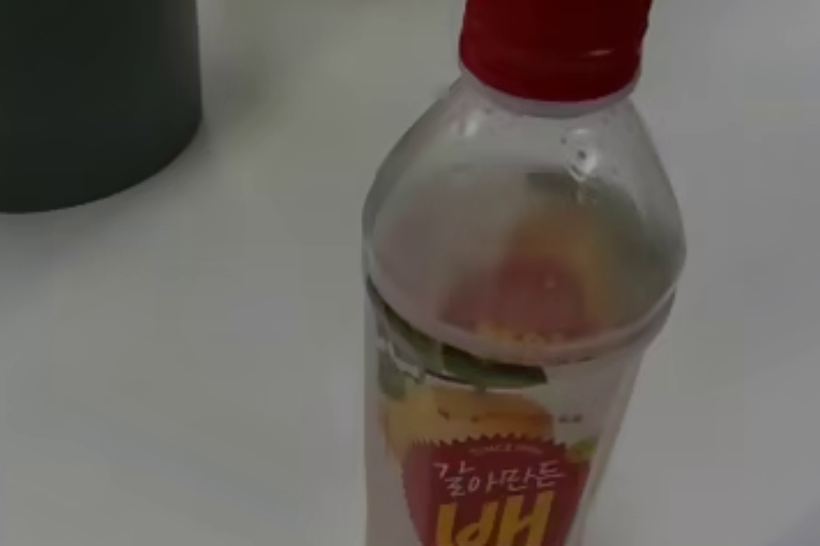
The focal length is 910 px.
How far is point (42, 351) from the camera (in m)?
0.364
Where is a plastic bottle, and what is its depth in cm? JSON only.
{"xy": [517, 268], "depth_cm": 16.6}
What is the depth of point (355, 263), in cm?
40.2
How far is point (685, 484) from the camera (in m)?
0.330
